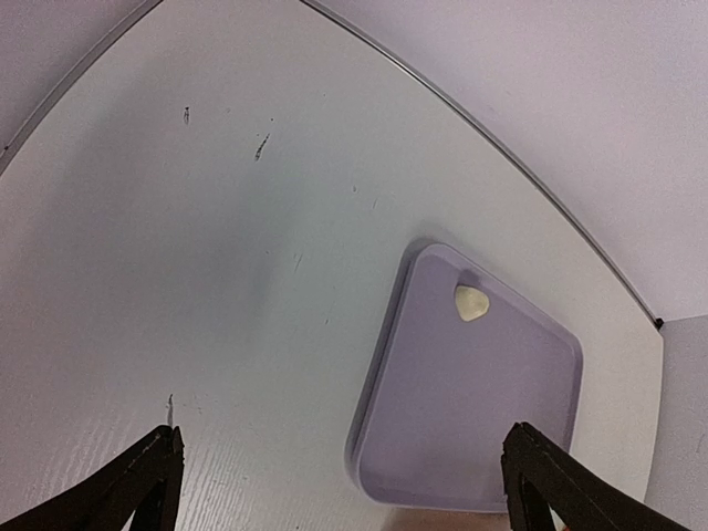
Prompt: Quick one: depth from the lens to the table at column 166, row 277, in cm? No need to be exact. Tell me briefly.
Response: That's 22 centimetres.

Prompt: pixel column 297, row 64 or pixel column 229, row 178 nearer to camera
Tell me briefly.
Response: I'd say pixel column 229, row 178.

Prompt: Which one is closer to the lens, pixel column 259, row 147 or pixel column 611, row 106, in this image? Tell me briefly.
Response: Pixel column 259, row 147 is closer.

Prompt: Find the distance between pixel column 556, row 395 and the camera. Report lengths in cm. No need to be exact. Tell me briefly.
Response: It's about 38 centimetres away.

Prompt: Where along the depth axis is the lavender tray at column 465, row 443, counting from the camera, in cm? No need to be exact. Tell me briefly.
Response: Roughly 30 centimetres.

